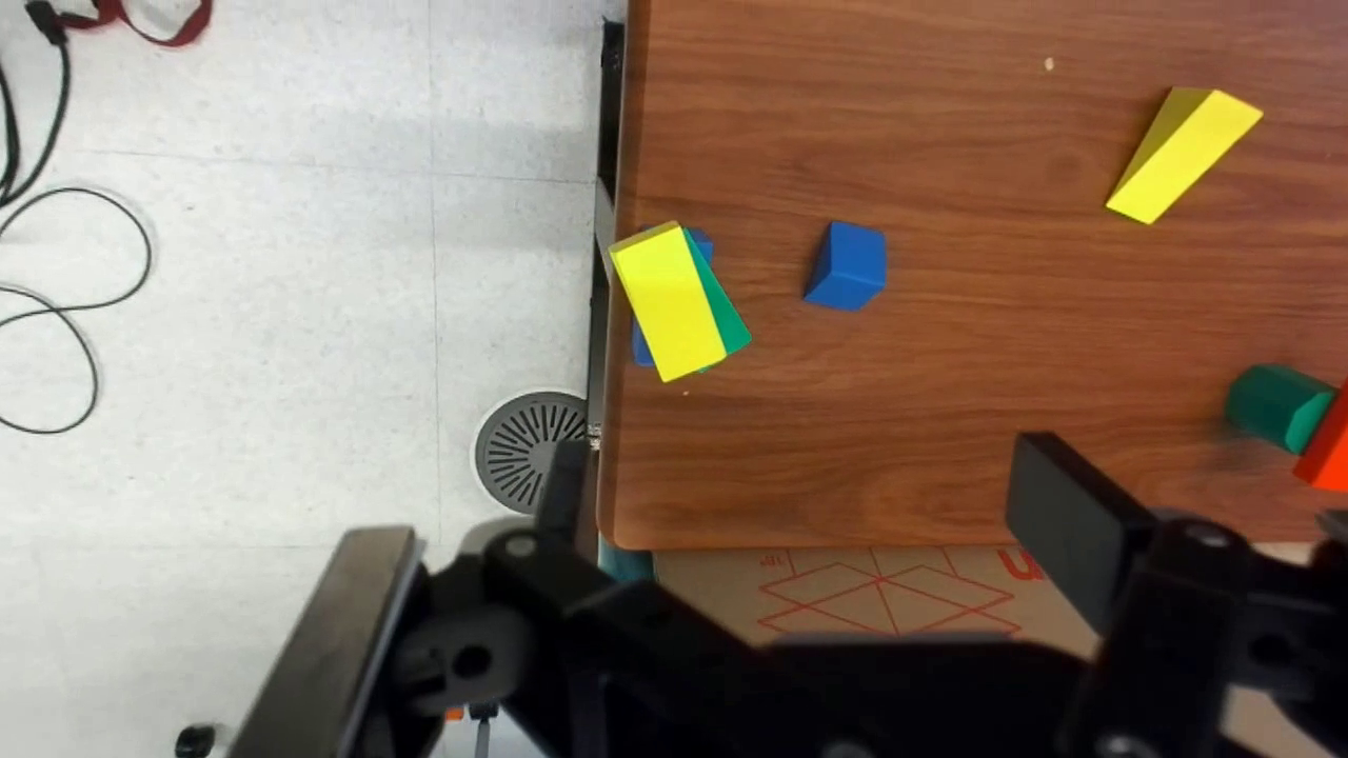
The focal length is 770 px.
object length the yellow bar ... 6.1cm
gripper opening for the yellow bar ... 3.0cm
